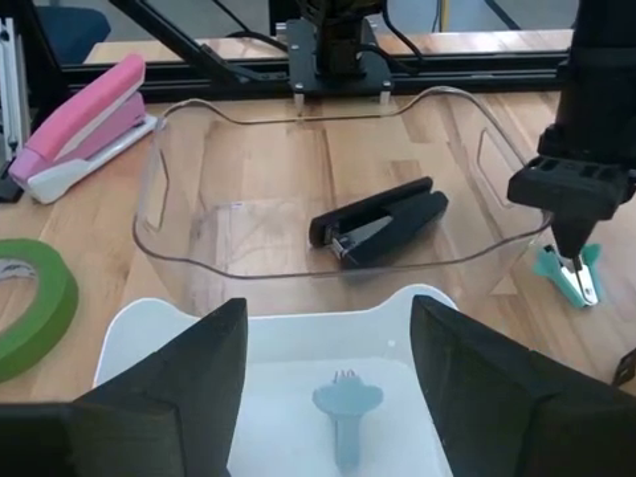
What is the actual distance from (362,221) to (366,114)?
0.204 m

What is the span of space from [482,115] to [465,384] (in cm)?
50.0

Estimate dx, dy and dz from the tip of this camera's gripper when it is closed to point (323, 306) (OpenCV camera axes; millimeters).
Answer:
(0, 25, 169)

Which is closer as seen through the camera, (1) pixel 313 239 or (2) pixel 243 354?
(2) pixel 243 354

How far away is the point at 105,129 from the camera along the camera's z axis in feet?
1.386

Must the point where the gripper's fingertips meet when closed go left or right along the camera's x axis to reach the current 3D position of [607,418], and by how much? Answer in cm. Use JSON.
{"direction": "right", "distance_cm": 3.0}

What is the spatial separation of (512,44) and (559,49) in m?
0.064

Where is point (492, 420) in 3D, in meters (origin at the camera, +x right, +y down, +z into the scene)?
(0.029, 0.030, 0.072)

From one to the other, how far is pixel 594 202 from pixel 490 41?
18.41 inches

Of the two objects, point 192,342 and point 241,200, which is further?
point 241,200

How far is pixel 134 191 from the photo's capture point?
41.5 cm

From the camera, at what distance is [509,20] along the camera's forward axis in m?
2.848

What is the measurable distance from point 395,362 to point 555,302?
0.475 feet

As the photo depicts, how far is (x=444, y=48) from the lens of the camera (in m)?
0.627

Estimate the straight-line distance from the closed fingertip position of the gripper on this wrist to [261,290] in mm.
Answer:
159

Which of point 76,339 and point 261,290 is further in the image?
point 76,339

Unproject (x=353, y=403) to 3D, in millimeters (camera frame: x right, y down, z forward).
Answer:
(20, 94, 244)

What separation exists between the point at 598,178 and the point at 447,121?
25.4cm

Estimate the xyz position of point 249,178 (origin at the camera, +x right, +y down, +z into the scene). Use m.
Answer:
(-0.070, -0.061, 0.435)

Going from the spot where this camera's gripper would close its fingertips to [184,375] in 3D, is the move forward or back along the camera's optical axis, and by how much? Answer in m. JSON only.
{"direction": "back", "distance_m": 0.046}

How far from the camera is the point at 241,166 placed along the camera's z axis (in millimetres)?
447

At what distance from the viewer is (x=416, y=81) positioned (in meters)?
0.540

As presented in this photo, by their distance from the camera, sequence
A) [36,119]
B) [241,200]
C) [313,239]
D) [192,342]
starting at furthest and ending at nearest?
[36,119] > [241,200] > [313,239] > [192,342]

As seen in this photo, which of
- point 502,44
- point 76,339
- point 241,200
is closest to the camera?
point 76,339

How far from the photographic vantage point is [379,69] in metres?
0.538

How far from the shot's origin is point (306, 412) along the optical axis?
0.904 ft

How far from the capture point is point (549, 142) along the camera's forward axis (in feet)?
1.011
